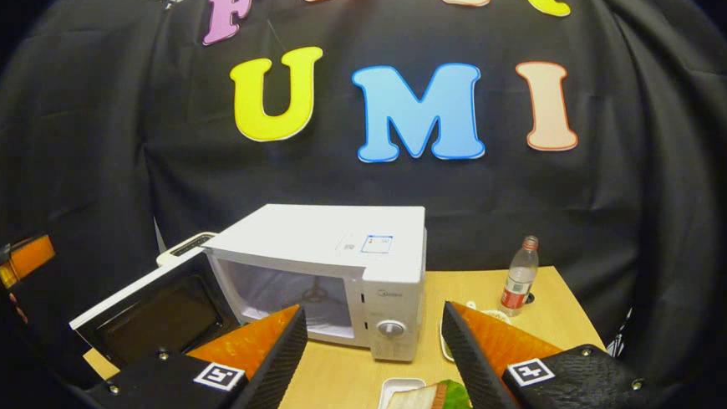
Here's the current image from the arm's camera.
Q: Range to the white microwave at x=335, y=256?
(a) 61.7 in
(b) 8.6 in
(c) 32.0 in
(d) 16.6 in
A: (d) 16.6 in
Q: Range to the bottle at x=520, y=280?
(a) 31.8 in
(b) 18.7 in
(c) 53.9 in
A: (b) 18.7 in
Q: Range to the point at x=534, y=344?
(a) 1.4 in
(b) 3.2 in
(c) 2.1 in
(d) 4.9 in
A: (b) 3.2 in
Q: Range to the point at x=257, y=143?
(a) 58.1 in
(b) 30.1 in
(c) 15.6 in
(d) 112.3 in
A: (b) 30.1 in
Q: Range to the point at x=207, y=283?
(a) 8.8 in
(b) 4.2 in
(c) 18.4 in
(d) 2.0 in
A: (c) 18.4 in
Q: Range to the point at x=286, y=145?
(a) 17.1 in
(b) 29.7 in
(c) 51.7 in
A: (b) 29.7 in
